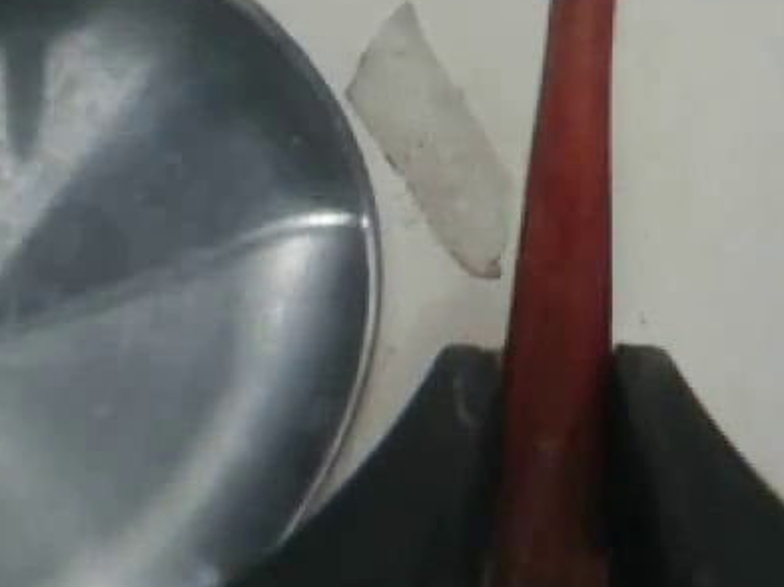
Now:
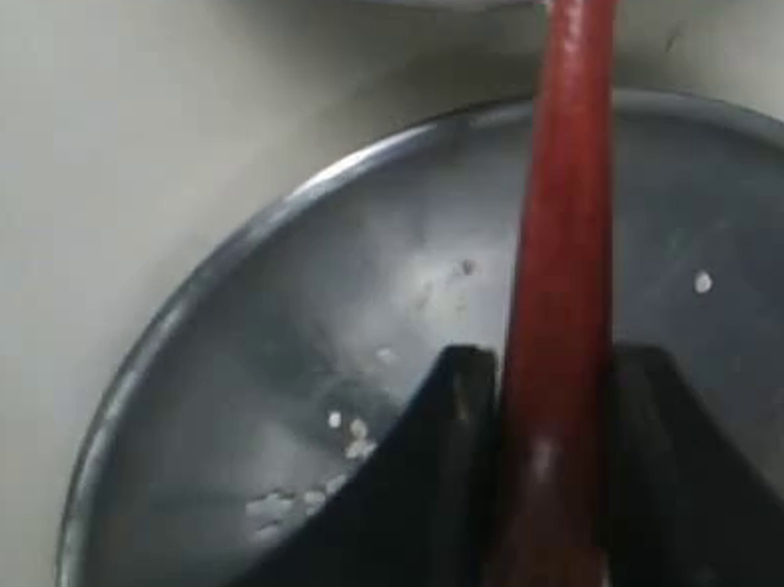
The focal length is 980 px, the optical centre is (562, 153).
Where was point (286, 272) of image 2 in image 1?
out of view
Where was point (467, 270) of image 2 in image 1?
out of view
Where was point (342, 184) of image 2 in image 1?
out of view
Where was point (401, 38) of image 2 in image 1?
out of view
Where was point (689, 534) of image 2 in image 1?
on the gripper
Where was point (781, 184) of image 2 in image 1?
out of view
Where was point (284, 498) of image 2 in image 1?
out of view
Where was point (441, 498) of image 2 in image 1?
on the gripper
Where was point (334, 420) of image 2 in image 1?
out of view
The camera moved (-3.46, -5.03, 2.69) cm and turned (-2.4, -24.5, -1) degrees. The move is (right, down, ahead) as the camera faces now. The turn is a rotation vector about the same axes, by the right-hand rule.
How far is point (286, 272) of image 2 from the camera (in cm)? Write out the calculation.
In image 1: out of view, so can't triangulate
Estimated depth ≈ 18.4 cm
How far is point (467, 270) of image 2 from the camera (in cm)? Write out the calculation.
In image 1: out of view, so can't triangulate
Estimated depth ≈ 20.0 cm
